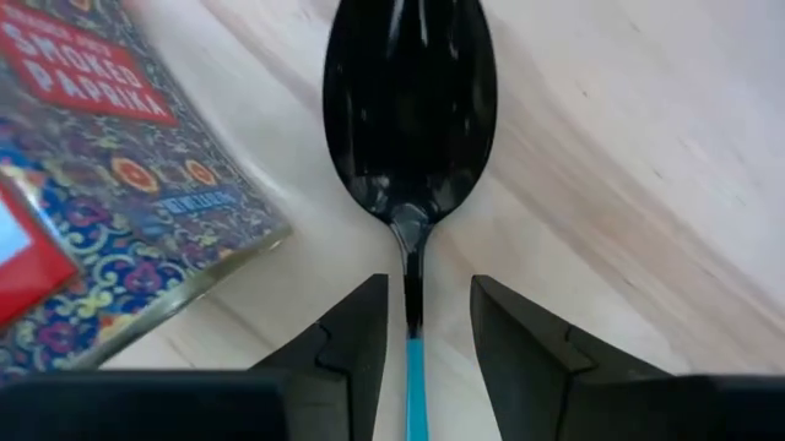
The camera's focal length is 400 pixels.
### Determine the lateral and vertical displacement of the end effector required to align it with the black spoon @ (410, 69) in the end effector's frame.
left 0.6 centimeters, up 5.7 centimeters

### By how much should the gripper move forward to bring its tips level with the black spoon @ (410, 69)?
1.2 centimeters

